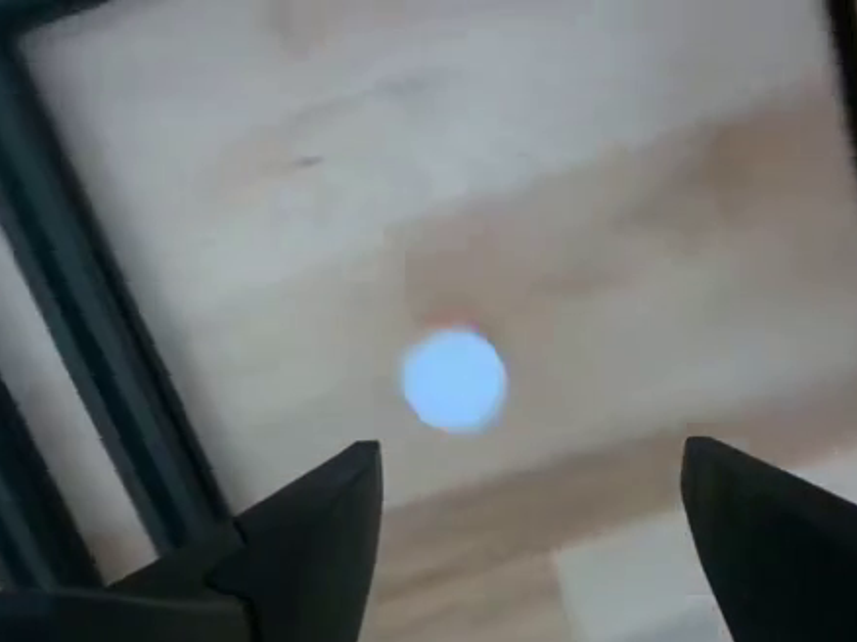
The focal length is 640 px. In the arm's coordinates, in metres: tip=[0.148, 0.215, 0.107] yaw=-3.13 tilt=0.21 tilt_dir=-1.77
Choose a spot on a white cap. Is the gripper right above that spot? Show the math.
White cap: pixel (452, 363)
Spot straight below the gripper: (505, 402)
Offset right in the image ~ -0.013 m
Offset up in the image ~ 0.010 m
Image right, in the arm's axes = (cos(yaw), sin(yaw)) = (cos(-3.13), sin(-3.13)) = (-1.000, -0.012)
Image up, in the arm's axes = (-sin(yaw), cos(yaw)) = (0.012, -1.000)
Move = offset right * image right + offset up * image up = -0.013 * (-1.000, -0.012) + 0.010 * (0.012, -1.000) = (0.013, -0.010) m
Goal = tip + move = (0.148, 0.215) + (0.013, -0.010) = (0.161, 0.205) m
Distance to move = sqrt(0.013**2 + (-0.010)**2) = 0.016 m
Lined up (within 0.02 m)? 0.016 < 0.02, so yes
